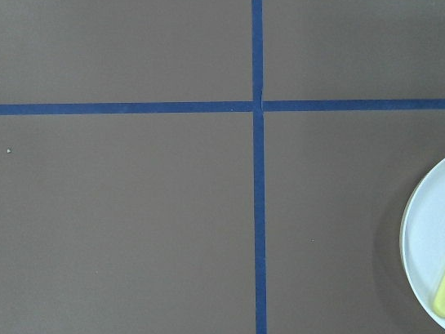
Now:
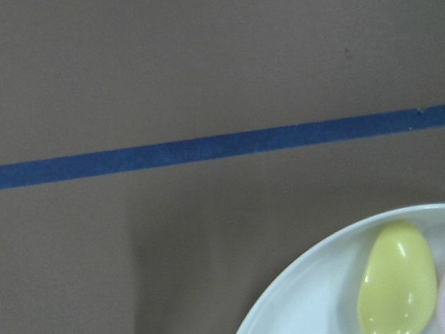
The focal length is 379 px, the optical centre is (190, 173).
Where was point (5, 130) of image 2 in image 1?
[314, 85]
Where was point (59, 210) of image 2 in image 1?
[333, 124]
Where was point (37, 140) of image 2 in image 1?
[328, 91]
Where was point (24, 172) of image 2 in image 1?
[320, 105]
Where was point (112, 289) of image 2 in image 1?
[353, 164]
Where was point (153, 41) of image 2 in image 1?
[387, 51]
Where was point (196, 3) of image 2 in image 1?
[409, 36]
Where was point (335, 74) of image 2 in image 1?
out of view
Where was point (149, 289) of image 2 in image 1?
[369, 167]
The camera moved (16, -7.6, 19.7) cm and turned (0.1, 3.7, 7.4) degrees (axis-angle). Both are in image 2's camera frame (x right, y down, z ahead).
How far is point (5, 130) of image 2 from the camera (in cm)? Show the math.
Match in image 1: (314, 85)
Lens distortion: small
Without the rotation = (314, 85) rotated by (-0.1, -3.7, -7.4) degrees = (275, 74)
Disparity in x = 275 - 5 = 270 px
Pixels from centre = 275 - 190 = 85 px
Depth = (focal length * move right - pixels from centre * move ahead) / disparity = (379 * 16 - 85 * 19.7) / 270 = (6064 - 1674.5) / 270 = 4389.5 / 270 = 16.3 cm
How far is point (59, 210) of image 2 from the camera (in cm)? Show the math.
Match in image 1: (333, 124)
Lens distortion: small
Without the rotation = (333, 124) rotated by (-0.1, -3.7, -7.4) degrees = (298, 110)
Disparity in x = 298 - 59 = 239 px
Pixels from centre = 298 - 190 = 108 px
Depth = (focal length * move right - pixels from centre * move ahead) / disparity = (379 * 16 - 108 * 19.7) / 239 = (6064 - 2127.6) / 239 = 3936.4 / 239 = 16.5 cm
